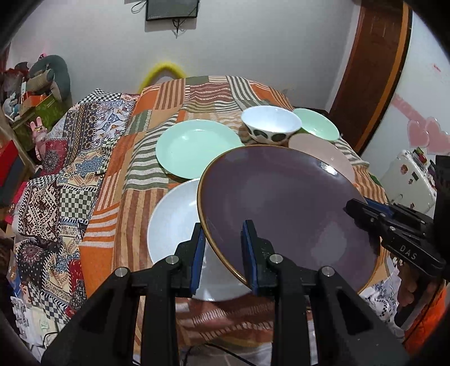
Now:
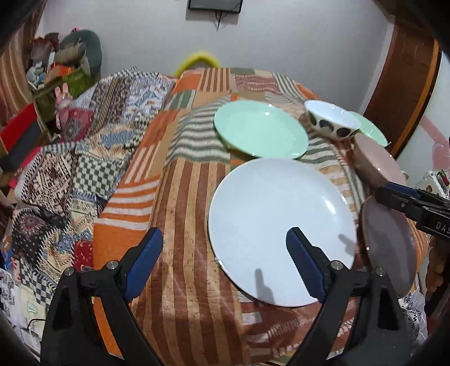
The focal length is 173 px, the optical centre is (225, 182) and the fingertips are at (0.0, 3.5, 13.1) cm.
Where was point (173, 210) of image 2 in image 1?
[125, 232]
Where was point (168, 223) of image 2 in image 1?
[123, 243]
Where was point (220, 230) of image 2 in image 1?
[155, 244]
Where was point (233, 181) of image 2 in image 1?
[165, 204]
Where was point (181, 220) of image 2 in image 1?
[130, 240]
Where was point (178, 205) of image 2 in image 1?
[128, 229]
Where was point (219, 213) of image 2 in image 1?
[156, 230]
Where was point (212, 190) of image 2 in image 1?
[152, 213]
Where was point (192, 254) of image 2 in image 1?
[138, 264]
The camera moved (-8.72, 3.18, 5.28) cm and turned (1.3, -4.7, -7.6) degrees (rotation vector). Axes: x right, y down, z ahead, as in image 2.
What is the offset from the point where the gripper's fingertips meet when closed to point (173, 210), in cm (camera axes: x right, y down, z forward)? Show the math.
In image 1: (125, 232)
Lens distortion: too large to triangulate
Depth ≈ 18.5 cm
Right of the camera ≈ -5.9 cm
Down from the camera ≈ 3.1 cm
Offset = (right, down, depth) - fingertips = (-5.9, 3.1, 18.5) - (0.0, 3.5, 13.1) = (-5.9, -0.4, 5.4) cm
Between the fingers? no
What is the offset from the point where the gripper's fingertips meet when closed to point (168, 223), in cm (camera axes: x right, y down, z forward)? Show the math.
In image 1: (123, 243)
Lens distortion: too large to triangulate
Depth ≈ 17.6 cm
Right of the camera ≈ -6.2 cm
Down from the camera ≈ 4.4 cm
Offset = (right, down, depth) - fingertips = (-6.2, 4.4, 17.6) - (0.0, 3.5, 13.1) = (-6.2, 0.9, 4.5) cm
Between the fingers? no
